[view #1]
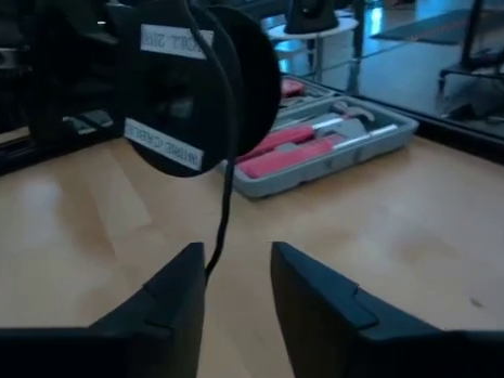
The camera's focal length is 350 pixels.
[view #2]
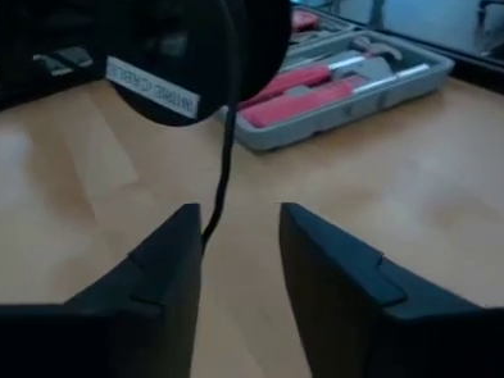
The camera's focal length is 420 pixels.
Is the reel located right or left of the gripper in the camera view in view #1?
left
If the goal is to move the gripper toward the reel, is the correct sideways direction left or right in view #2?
left
